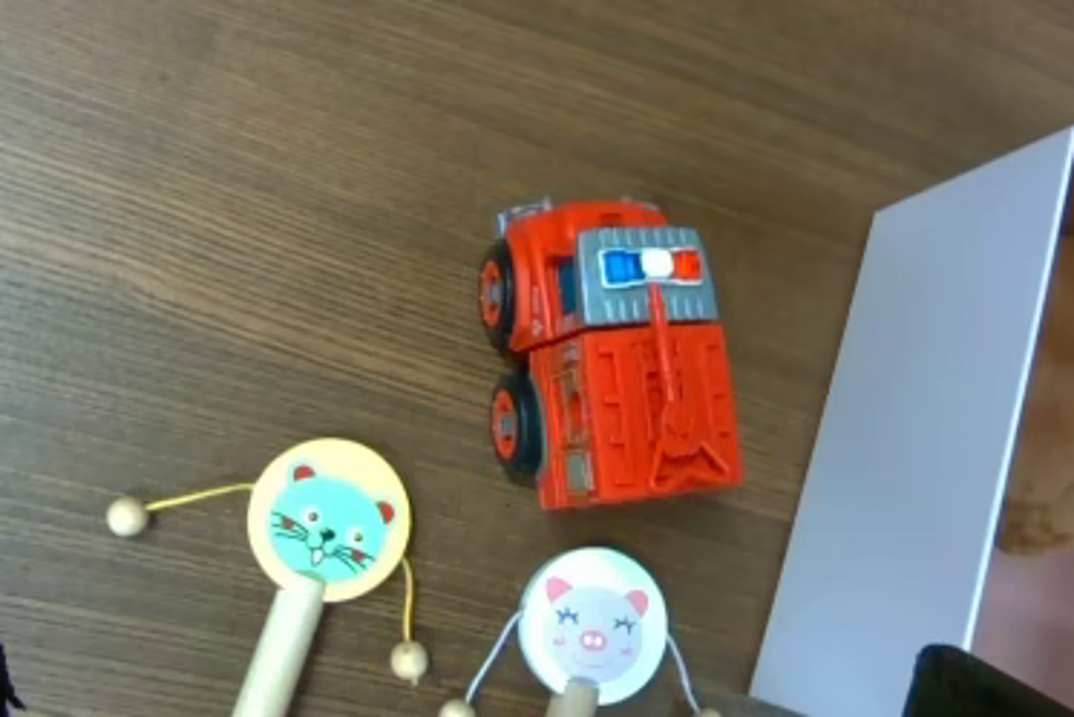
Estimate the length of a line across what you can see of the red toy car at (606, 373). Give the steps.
Real size ≈ 8.9 cm
Edges: (588, 203), (621, 500)
Size in the image = √((621 - 588)² + (500 - 203)²) = 299 px
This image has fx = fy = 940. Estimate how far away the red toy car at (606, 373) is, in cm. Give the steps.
Distance = focal length · real size / size in the image = 940 · 8.9 / 299 = 28.0 cm
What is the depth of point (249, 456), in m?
0.30
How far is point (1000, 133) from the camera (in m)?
0.39
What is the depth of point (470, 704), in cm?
29.9
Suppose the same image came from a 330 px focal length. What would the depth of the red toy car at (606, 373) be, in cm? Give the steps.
Distance = focal length · real size / size in the image = 330 · 8.9 / 299 = 9.8 cm
